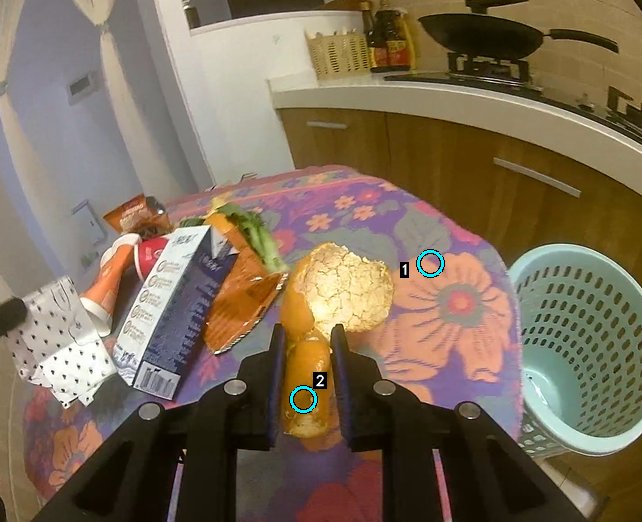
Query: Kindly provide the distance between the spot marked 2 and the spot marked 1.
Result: around 16.8cm
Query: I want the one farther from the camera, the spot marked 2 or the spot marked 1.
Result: the spot marked 1
